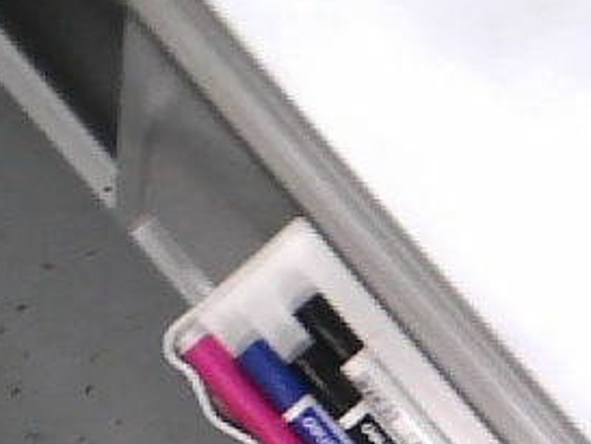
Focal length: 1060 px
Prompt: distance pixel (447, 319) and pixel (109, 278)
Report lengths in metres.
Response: About 0.837 metres.

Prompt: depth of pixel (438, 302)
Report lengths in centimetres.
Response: I'd estimate 28.9 centimetres.

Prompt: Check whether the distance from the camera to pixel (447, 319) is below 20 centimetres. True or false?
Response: False

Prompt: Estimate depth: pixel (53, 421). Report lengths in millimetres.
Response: It's 1042 millimetres away.

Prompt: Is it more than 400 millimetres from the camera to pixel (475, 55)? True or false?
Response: False

